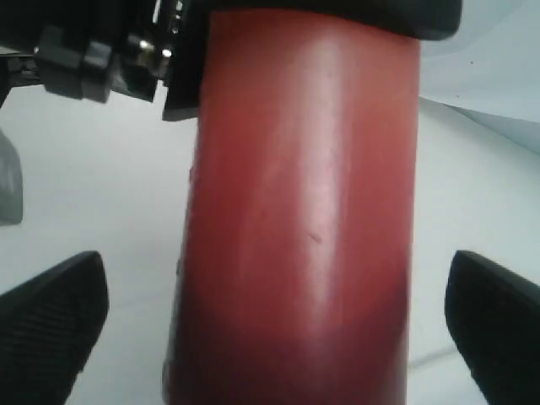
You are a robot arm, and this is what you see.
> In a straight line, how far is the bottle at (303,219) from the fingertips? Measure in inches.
Around 1.6 inches, I'd say.
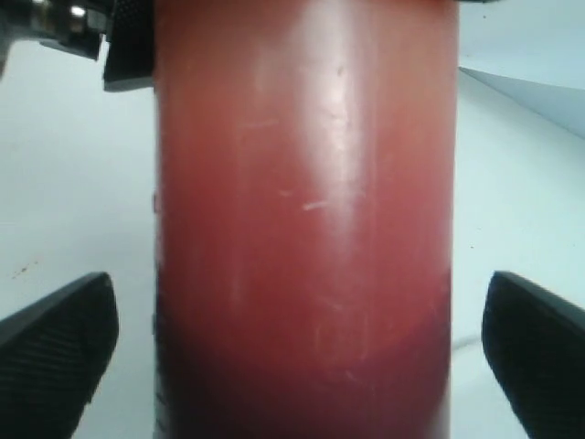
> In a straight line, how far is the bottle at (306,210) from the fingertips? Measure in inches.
Around 2.0 inches, I'd say.
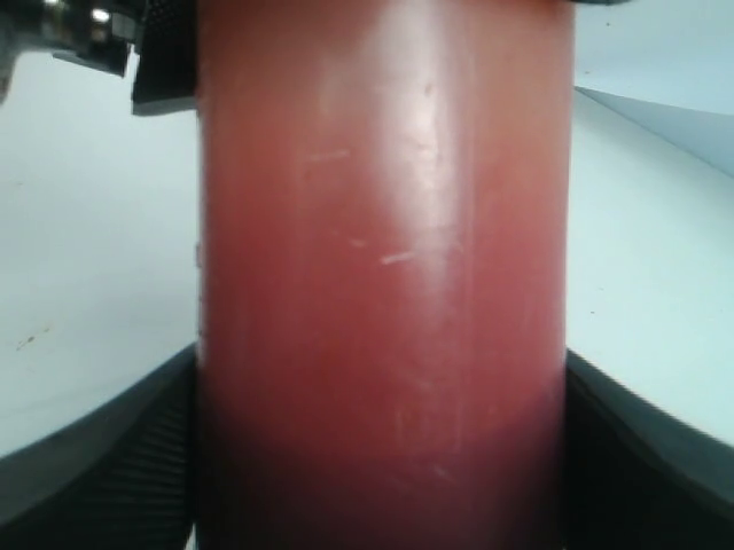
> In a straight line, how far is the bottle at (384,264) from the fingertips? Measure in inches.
Around 1.9 inches, I'd say.
